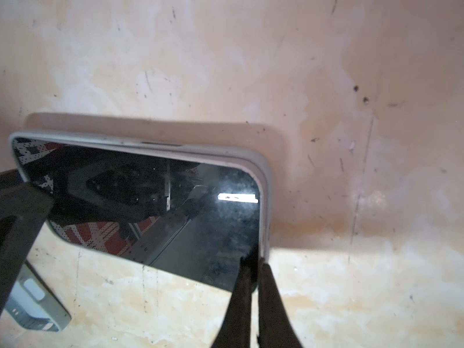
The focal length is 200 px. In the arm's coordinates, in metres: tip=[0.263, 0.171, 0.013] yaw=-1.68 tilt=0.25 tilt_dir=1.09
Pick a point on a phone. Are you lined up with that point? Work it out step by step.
Phone: at (141, 193)
Spot straight below the gripper: (259, 252)
Gap right in the image ≈ -0.062 m
Gap up in the image ≈ 0.033 m
Image right, in the arm's axes = (cos(yaw), sin(yaw)) = (cos(-1.68), sin(-1.68)) = (-0.109, -0.994)
Image up, in the arm's axes = (-sin(yaw), cos(yaw)) = (0.994, -0.109)
Move = gap right · image right + gap up · image up = -0.062 · (-0.109, -0.994) + 0.033 · (0.994, -0.109) = (0.040, 0.058) m
Goal = tip + move = (0.263, 0.171) + (0.040, 0.058) = (0.303, 0.229) m
Length of the move = √(0.040² + 0.058²) = 0.070 m
Lined up (within 0.02 m)? 0.070 ≥ 0.02, so no
